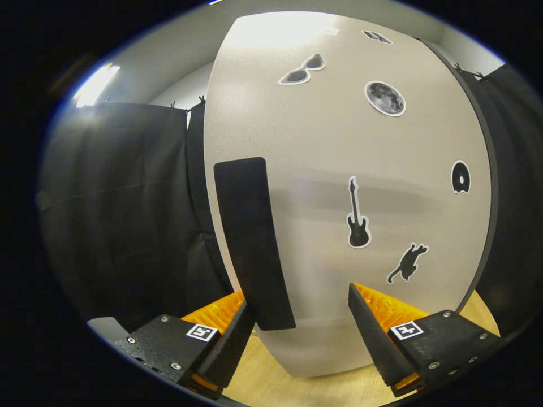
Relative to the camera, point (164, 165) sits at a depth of 35.9 inches.
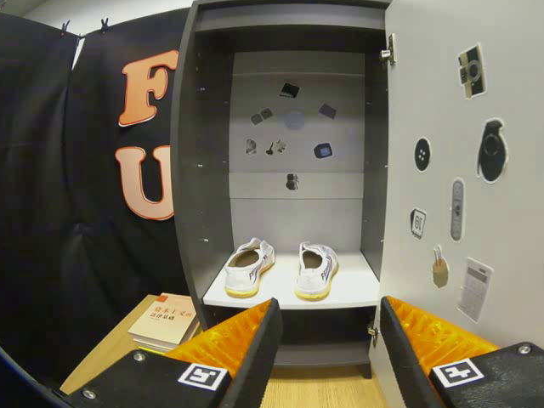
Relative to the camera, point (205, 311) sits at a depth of 19.4 inches.
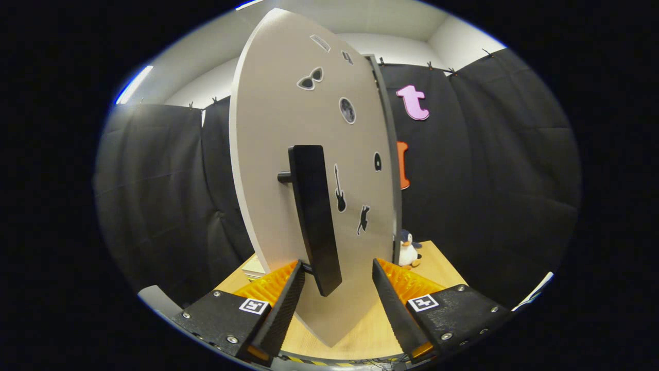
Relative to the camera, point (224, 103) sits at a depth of 30.1 inches.
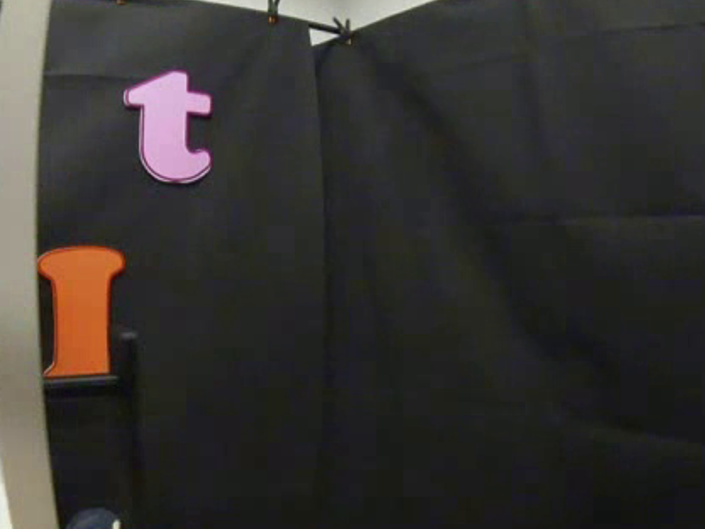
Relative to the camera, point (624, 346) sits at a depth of 28.8 inches.
